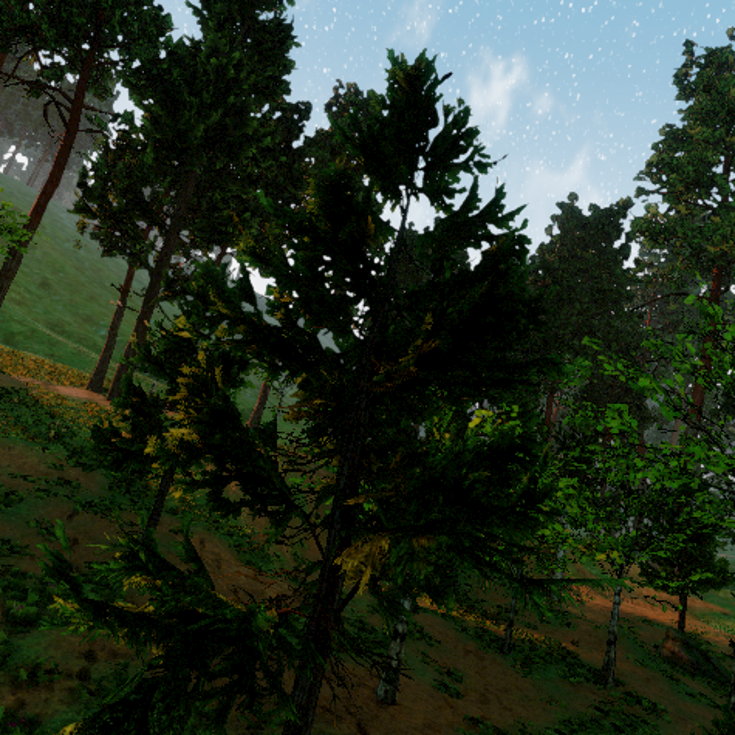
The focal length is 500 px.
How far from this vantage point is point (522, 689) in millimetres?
15212

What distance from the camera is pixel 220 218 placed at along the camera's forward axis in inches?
1068

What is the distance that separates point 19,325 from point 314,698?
136ft

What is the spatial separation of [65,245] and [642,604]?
237 feet

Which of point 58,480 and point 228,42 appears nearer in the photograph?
point 58,480

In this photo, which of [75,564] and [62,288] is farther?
[62,288]

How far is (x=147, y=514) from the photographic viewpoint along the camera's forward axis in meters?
17.6

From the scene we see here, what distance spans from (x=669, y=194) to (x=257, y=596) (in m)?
56.6

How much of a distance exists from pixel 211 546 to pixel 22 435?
8632 mm

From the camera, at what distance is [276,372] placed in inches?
231

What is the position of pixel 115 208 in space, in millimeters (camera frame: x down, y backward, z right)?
(-8412, -25790, -13185)

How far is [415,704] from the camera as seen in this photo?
461 inches

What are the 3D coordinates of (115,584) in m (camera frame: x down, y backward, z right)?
(5.25, -12.46, -6.16)

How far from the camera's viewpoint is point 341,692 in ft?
34.1

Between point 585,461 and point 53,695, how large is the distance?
89.9 ft

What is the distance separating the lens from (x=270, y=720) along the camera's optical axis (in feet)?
26.5

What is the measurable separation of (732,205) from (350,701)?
51836mm

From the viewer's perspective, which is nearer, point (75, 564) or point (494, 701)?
point (75, 564)

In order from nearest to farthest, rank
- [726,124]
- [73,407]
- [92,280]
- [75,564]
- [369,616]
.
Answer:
[75,564]
[369,616]
[73,407]
[726,124]
[92,280]

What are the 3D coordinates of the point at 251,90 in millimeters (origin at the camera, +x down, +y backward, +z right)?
(-17795, -31037, -7414)

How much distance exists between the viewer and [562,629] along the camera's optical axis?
2225 centimetres

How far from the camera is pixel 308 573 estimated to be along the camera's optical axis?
17.6 ft

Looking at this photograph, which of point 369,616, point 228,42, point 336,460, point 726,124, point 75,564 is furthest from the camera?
point 726,124
